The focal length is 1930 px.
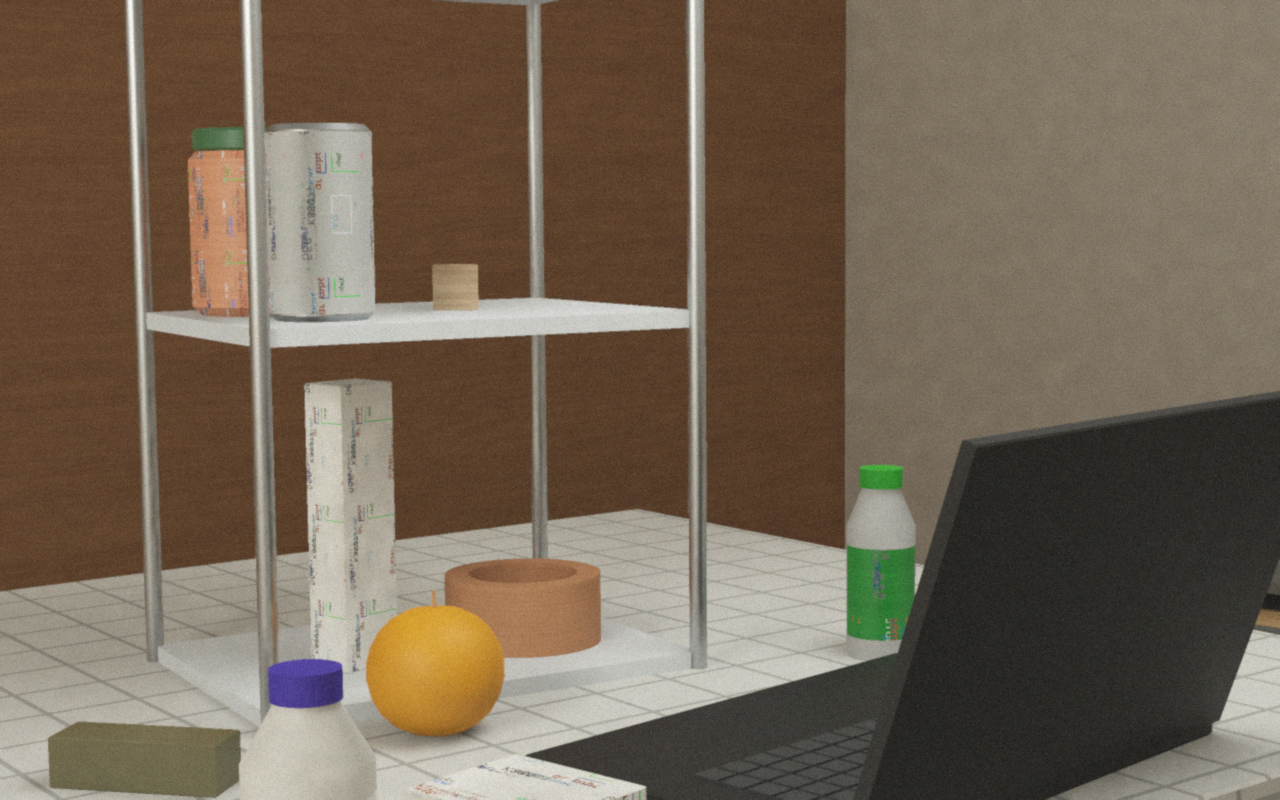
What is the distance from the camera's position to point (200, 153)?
126.0 centimetres

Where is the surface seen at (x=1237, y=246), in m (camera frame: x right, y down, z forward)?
(1.409, -0.362, 4.560)

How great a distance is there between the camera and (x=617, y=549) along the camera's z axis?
1.770 metres

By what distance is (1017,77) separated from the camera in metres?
4.958

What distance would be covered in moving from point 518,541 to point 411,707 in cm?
69.8

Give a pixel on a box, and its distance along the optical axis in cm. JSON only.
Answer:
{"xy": [350, 516], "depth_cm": 125.4}

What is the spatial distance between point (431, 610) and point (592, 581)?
20.3 cm

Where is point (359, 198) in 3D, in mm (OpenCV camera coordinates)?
(-174, -125, 1197)

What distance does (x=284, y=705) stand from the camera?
2.541 feet

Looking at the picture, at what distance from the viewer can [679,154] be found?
16.126 feet

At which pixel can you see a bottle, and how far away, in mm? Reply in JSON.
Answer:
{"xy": [879, 564], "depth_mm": 1321}

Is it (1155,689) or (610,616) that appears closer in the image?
(1155,689)

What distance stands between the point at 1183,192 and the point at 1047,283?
0.443 metres

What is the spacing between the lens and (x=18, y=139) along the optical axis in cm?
366.0

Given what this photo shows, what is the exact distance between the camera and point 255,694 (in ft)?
3.970

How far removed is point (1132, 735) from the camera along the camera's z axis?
1065 mm

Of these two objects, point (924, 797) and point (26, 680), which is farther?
point (26, 680)

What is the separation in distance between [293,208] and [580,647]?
1.180 feet

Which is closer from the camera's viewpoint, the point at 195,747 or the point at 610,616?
the point at 195,747
